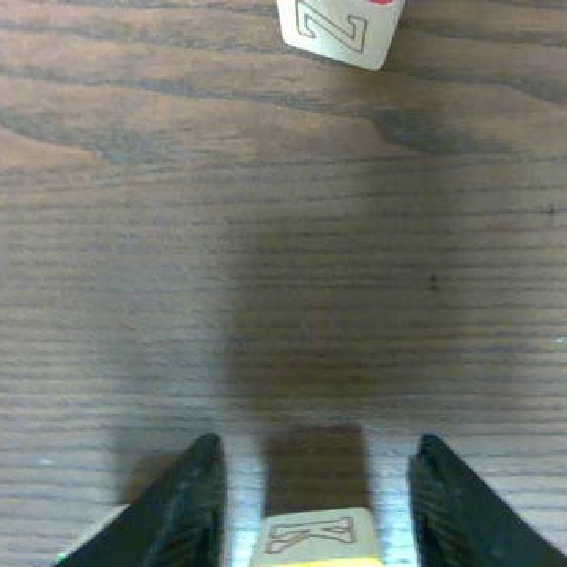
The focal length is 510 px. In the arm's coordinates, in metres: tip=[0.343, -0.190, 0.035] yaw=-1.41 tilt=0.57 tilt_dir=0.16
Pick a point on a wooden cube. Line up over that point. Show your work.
Wooden cube: at (322, 537)
Going straight down, the gripper lands at: (310, 426)
Offset right in the picture: about 0.003 m
Offset up in the picture: about -0.022 m
Picture right, in the arm's axes = (cos(yaw), sin(yaw)) = (cos(-1.41), sin(-1.41)) = (0.160, -0.987)
Picture up, in the arm's axes = (-sin(yaw), cos(yaw)) = (0.987, 0.160)
Move = offset right * picture right + offset up * picture up = 0.003 * (0.160, -0.987) + (-0.022) * (0.987, 0.160) = (-0.021, -0.006) m
Target = tip + move = (0.343, -0.190) + (-0.021, -0.006) = (0.322, -0.196) m
Length of the move = sqrt((-0.021)^2 + (-0.006)^2) = 0.022 m
Already lined up (within 0.02 m)? 0.022 >= 0.02, so no
